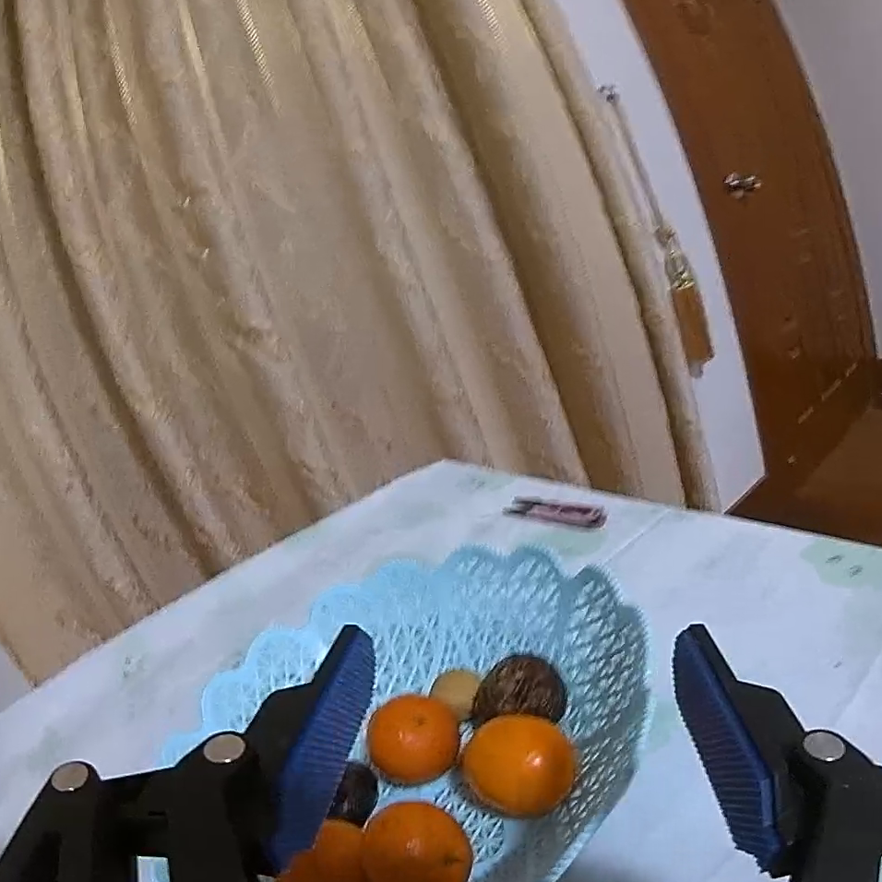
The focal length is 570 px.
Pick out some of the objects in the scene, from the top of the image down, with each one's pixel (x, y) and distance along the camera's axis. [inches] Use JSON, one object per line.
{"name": "curtain tassel", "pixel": [685, 295], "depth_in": 46.4}
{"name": "brown round fruit", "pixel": [519, 684], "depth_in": 8.7}
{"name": "orange fruit", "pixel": [412, 739], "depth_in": 8.1}
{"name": "orange fruit", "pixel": [524, 766], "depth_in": 6.9}
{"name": "dark purple fruit", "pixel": [356, 797], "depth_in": 7.7}

